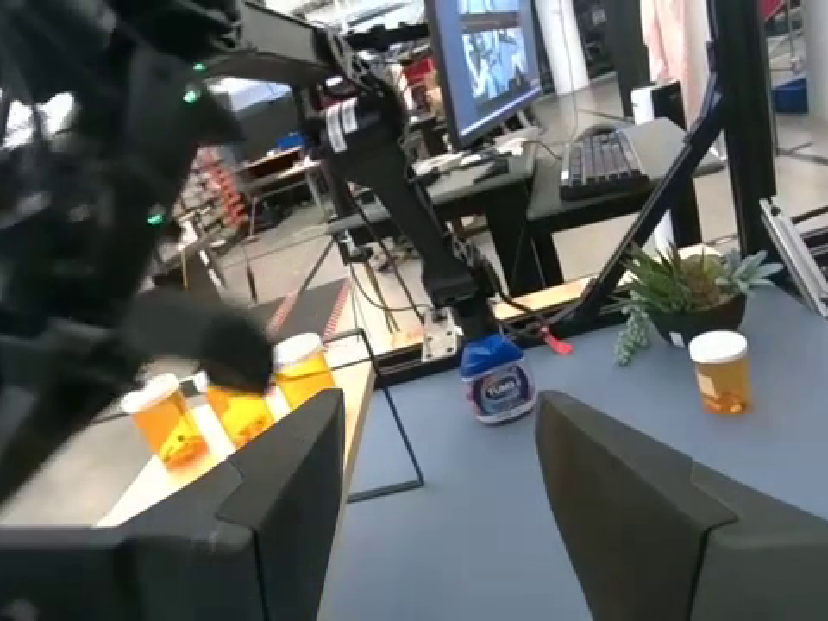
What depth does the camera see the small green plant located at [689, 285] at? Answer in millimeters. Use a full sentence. Looking through the camera, the small green plant located at [689, 285] is about 570 millimeters away.
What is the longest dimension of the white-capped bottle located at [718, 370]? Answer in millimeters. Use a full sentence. End to end, the white-capped bottle located at [718, 370] spans about 73 millimeters.
